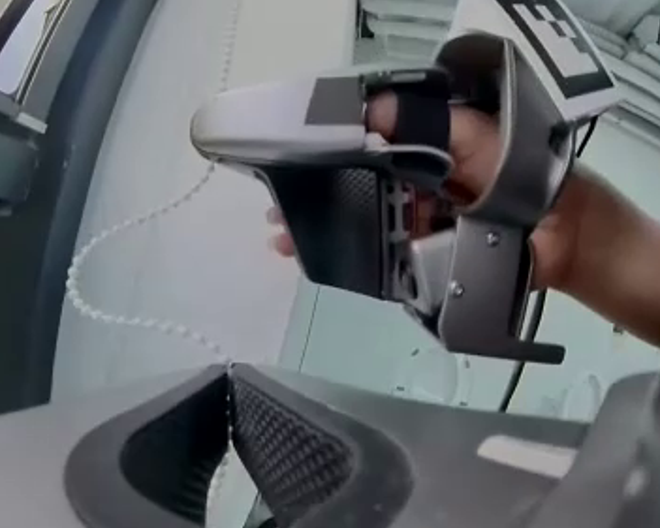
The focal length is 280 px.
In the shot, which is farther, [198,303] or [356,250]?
[198,303]

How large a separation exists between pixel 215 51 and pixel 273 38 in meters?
0.059

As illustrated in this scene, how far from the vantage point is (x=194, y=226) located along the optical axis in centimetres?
21.0

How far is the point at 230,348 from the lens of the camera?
0.207 meters

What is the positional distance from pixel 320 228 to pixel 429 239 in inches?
2.09

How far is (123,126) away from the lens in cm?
21.1

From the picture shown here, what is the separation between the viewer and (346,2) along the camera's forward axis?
20.8 centimetres

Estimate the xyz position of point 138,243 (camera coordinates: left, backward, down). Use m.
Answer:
(0.166, -0.210, -0.015)

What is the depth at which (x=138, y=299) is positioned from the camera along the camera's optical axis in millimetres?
210

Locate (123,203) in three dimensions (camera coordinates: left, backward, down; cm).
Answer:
(18.8, -21.1, -5.4)

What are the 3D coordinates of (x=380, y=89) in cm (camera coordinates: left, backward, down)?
(-2.3, -10.1, -6.5)

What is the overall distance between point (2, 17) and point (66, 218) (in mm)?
360

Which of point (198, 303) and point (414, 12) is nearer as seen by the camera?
point (198, 303)

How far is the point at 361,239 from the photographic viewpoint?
146mm

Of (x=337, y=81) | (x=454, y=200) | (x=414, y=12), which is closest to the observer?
(x=337, y=81)

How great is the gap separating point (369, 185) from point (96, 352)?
0.279 meters

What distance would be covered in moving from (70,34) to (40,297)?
0.276 meters

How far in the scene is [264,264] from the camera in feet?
0.679

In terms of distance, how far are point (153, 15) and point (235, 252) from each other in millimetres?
305

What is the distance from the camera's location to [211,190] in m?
0.210

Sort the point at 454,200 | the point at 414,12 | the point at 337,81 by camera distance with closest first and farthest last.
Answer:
the point at 337,81
the point at 454,200
the point at 414,12

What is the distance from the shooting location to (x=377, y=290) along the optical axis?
0.504 feet

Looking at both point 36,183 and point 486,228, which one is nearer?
point 486,228
